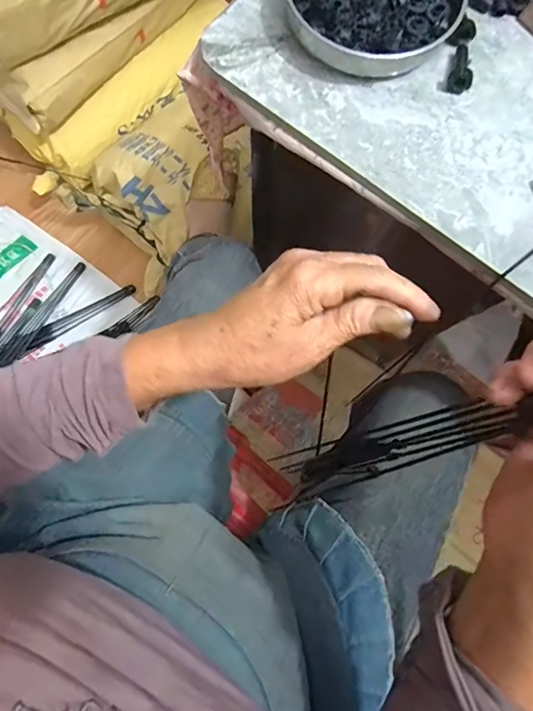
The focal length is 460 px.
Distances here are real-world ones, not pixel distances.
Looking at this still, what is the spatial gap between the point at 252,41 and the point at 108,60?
808mm

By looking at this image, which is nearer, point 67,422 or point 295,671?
point 67,422

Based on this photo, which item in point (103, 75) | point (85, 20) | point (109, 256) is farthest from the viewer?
point (109, 256)

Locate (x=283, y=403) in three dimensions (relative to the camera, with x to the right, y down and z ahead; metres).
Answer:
(0.037, 0.109, 1.065)

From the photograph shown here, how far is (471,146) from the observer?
0.347 metres

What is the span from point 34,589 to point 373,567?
0.298m

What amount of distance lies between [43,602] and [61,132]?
1.085 metres

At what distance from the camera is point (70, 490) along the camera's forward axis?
1.367 feet

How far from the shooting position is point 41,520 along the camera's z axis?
41.0cm

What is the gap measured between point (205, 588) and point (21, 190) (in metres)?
1.234

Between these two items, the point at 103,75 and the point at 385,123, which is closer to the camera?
the point at 385,123

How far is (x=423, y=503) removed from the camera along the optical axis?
1.483 feet

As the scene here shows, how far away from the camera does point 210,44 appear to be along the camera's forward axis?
35.8cm

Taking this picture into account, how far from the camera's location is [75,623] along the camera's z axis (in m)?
0.238

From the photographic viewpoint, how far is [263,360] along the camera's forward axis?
24.5 centimetres

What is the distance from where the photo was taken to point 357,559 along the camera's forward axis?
17.18 inches

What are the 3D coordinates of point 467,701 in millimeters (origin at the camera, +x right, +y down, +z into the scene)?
(90, 155, 216)

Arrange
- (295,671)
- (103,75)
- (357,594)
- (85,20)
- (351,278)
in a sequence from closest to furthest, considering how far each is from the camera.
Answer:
1. (351,278)
2. (295,671)
3. (357,594)
4. (85,20)
5. (103,75)

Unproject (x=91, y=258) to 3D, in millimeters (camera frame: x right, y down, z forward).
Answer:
(-466, -259, 1188)

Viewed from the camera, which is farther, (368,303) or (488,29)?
(488,29)

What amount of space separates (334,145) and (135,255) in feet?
2.992

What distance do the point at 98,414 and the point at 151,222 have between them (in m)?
0.780

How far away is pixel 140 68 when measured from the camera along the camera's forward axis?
3.452 feet
